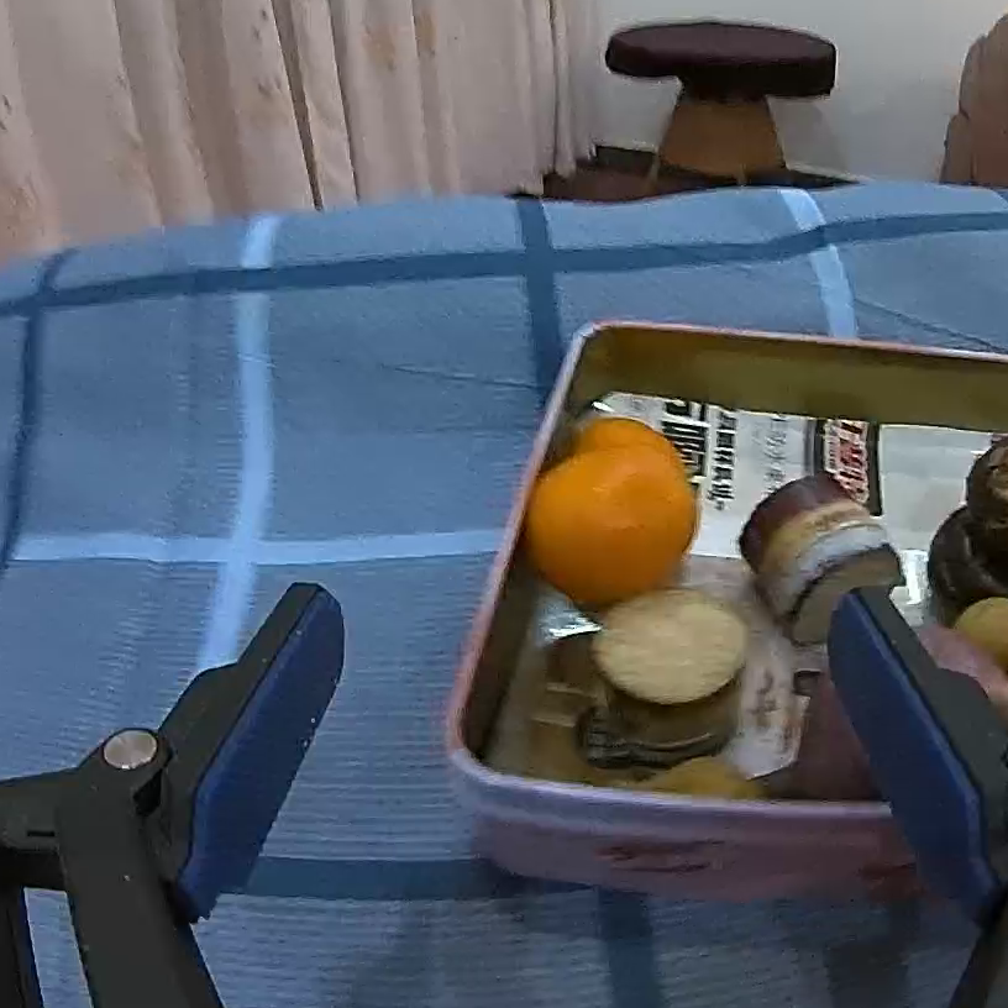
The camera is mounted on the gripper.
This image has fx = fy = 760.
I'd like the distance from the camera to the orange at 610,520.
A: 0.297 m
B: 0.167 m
B
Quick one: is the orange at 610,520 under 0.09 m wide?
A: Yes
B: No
A
